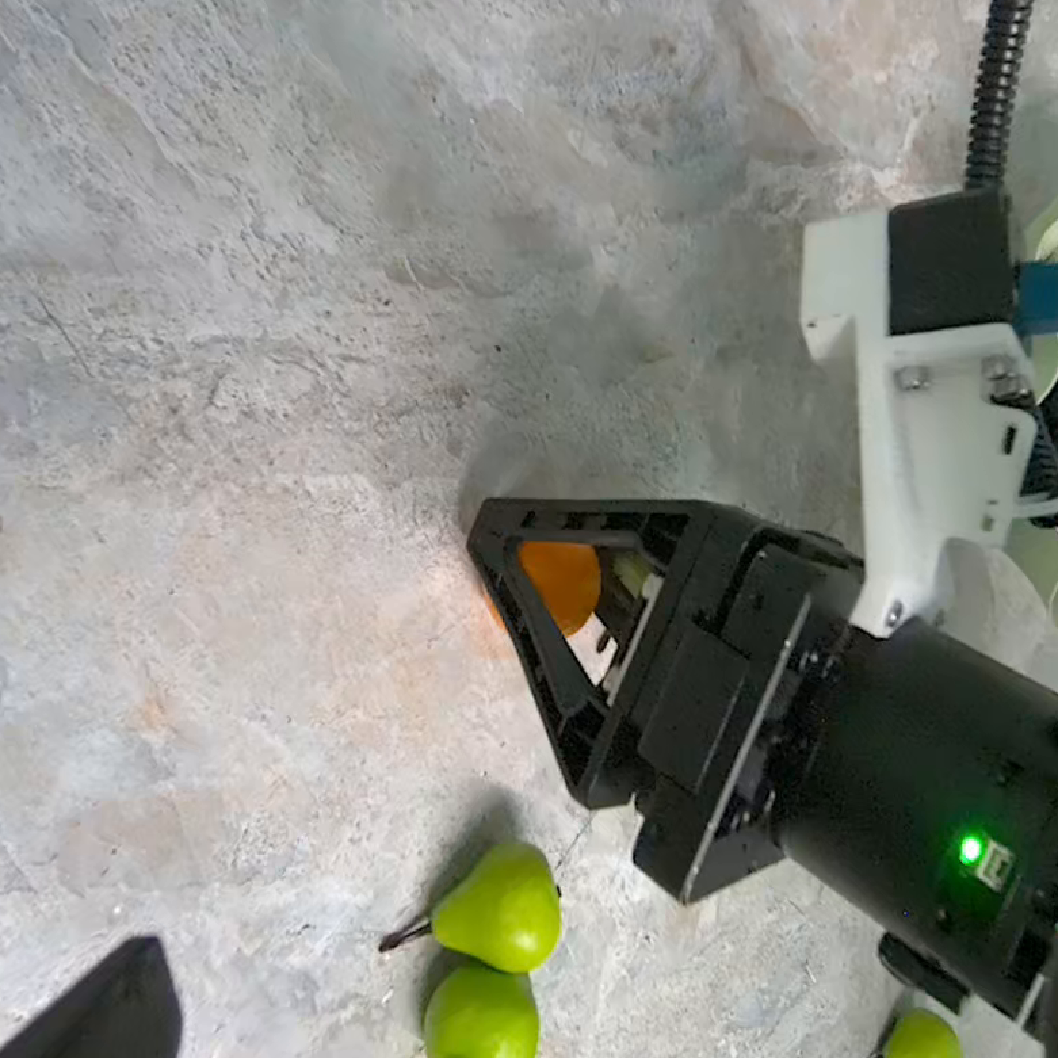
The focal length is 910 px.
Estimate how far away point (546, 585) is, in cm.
24.4
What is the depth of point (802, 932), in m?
0.374
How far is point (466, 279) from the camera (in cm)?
25.2
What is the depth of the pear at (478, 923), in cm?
22.8
